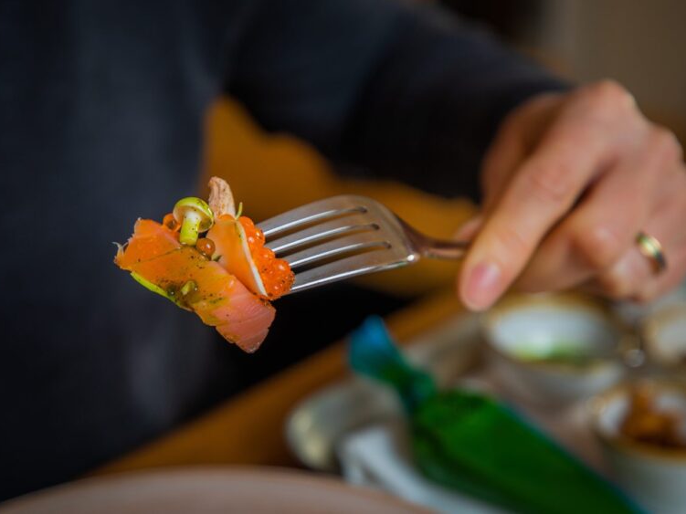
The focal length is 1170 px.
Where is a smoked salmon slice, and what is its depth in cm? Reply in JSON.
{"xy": [208, 268], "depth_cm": 42.9}
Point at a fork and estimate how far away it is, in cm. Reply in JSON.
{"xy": [349, 241], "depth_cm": 46.5}
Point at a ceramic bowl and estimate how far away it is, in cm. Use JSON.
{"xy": [554, 347], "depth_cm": 70.5}
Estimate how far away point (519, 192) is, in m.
0.502
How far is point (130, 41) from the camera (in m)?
0.694
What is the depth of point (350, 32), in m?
0.775
